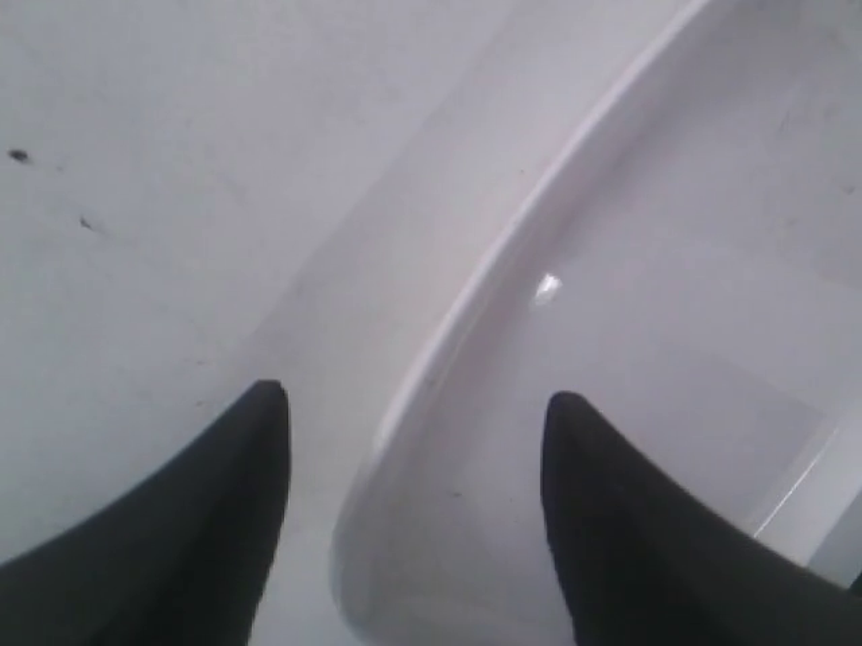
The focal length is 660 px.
lateral move to align with the white plate at x=647, y=269 ... right by 6.9 cm
the white plate at x=647, y=269 offset from the jaw tips along pointing direction ... 9.5 cm
the white plate at x=647, y=269 up/down from approach axis (gripper frame) ... up by 0.6 cm
